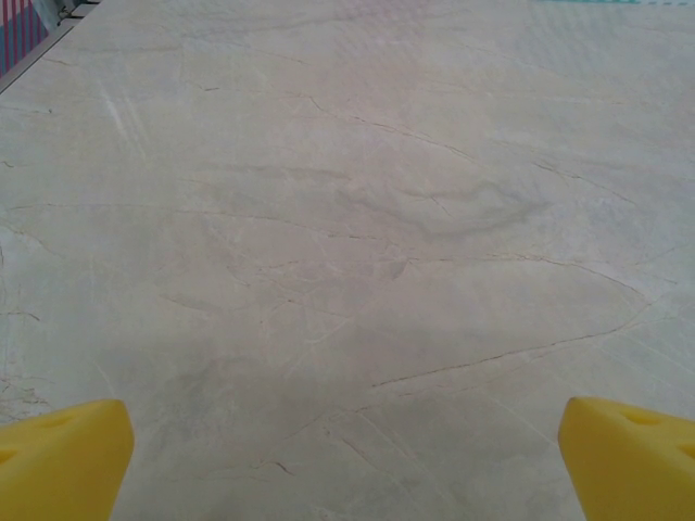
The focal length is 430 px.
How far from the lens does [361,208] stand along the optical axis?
203 millimetres

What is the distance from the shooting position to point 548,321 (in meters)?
0.166

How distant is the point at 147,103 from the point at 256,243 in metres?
0.139

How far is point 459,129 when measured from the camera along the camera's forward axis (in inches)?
9.48

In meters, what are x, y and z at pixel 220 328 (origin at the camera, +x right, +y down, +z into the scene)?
(-0.047, 0.026, 0.165)

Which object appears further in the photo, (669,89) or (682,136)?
(669,89)

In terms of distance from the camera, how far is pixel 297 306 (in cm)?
17.1

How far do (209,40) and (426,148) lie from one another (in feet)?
0.622

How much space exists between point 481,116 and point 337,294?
0.149m

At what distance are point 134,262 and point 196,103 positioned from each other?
0.398 feet

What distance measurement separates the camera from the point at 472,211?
202 millimetres

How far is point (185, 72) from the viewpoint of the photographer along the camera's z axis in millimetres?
281

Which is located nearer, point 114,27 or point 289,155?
point 289,155

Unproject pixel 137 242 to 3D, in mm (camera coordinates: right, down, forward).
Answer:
(-92, -9, 192)

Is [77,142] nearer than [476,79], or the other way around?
[77,142]

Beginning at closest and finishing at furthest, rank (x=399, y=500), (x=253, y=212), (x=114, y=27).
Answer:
(x=399, y=500), (x=253, y=212), (x=114, y=27)

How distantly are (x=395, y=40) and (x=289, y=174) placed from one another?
0.158m

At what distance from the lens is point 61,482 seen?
0.249 feet

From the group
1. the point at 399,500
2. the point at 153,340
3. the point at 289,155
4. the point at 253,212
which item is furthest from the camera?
the point at 289,155

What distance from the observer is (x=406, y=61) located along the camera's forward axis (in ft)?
0.944

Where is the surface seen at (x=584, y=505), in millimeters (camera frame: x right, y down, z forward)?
(51, 51, 88)

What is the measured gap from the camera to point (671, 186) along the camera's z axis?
0.212 m

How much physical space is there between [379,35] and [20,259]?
0.877 feet
